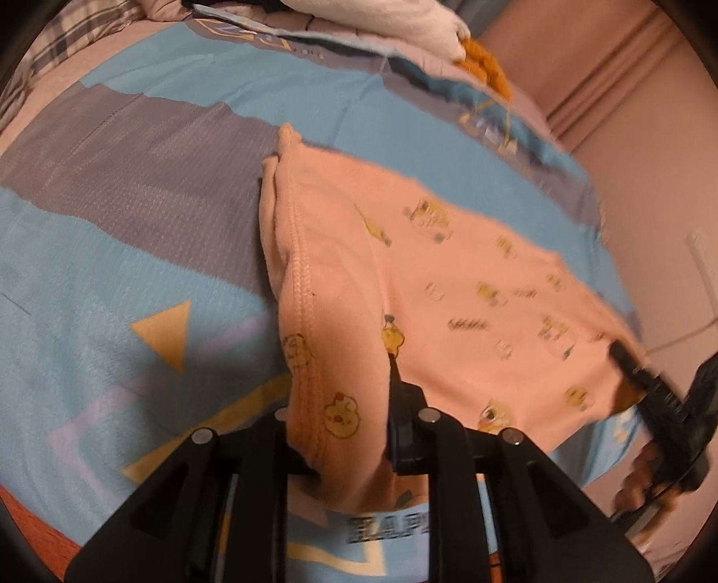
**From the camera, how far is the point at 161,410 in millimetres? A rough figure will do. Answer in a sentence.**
I'd estimate 95 millimetres.

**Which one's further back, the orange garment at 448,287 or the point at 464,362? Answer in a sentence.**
That's the orange garment at 448,287.

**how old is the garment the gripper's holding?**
Can't tell its age from a photo.

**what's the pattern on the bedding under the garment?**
Wide blue and grey bands with geometric shapes

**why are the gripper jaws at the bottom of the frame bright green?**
They aren't green, they're black.

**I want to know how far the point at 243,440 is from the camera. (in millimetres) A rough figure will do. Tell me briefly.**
About 69 millimetres.

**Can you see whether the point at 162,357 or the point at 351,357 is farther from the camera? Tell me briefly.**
Probably the point at 162,357.

